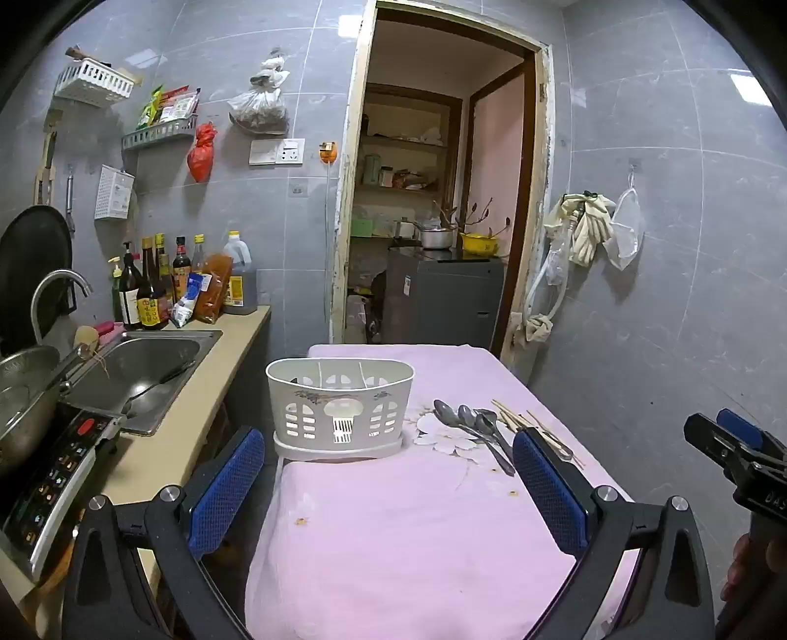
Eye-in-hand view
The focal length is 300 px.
1. Set the gripper width for the white slotted utensil caddy at [334, 407]: how wide is it?
A. 3.6 in B. 6.8 in
B
2. Say the depth of the white slotted utensil caddy at [334, 407].
A. 13.9 in B. 24.8 in C. 4.3 in D. 7.8 in
A
